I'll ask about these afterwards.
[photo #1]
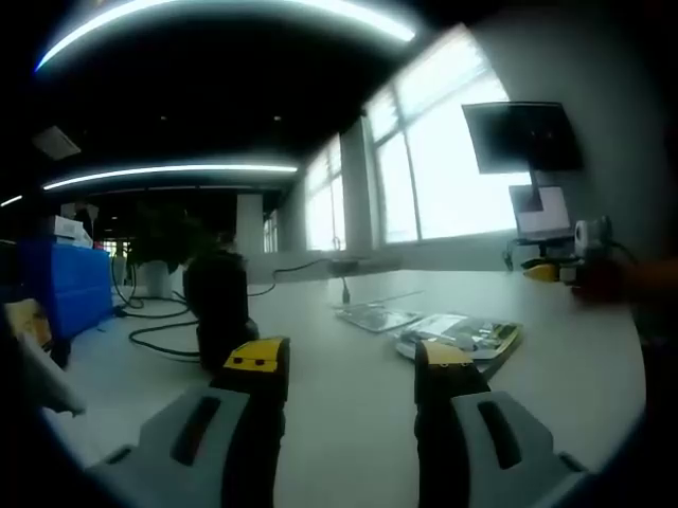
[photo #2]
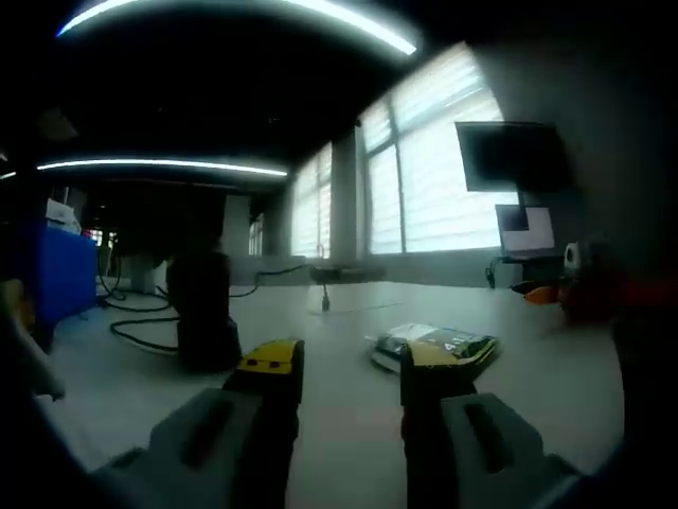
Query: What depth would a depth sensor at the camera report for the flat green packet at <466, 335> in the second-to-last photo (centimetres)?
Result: 24.9 centimetres
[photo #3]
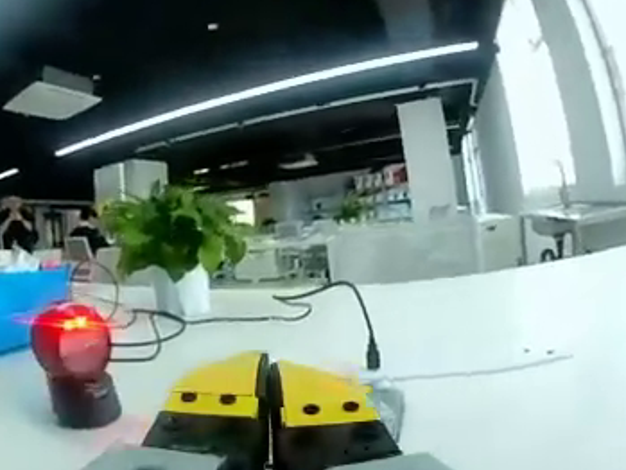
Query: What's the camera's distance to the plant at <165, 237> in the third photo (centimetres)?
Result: 80.0 centimetres
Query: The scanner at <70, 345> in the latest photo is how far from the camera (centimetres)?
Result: 32.3 centimetres
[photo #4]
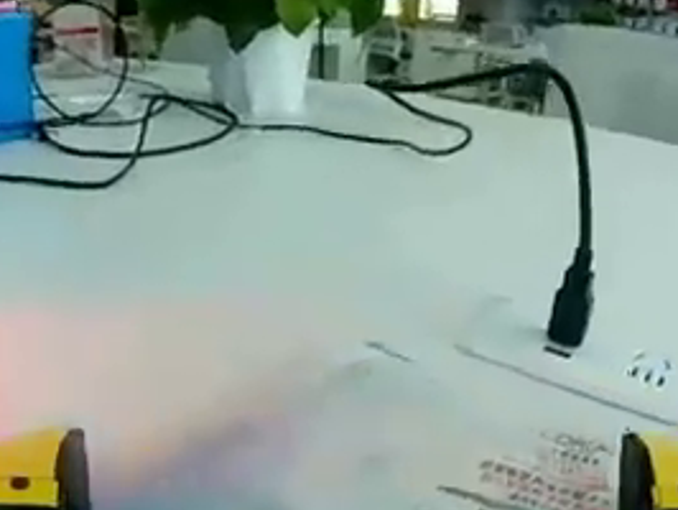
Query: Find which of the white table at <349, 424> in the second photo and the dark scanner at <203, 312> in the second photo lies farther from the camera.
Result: the dark scanner
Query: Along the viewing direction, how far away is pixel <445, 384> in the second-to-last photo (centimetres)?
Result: 39.1 centimetres
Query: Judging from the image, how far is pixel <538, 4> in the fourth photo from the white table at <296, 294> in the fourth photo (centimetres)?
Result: 557.8 centimetres
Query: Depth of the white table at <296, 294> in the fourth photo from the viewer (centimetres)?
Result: 26.9 centimetres
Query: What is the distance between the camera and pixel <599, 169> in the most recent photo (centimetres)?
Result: 49.8 centimetres
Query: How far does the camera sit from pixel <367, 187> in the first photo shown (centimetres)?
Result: 241.2 centimetres
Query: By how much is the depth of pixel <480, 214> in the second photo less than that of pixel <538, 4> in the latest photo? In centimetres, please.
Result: 341.3 centimetres
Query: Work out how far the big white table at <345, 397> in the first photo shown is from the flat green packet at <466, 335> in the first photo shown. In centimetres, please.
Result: 17.7 centimetres
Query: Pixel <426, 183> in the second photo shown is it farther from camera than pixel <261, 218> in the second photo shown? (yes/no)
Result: no
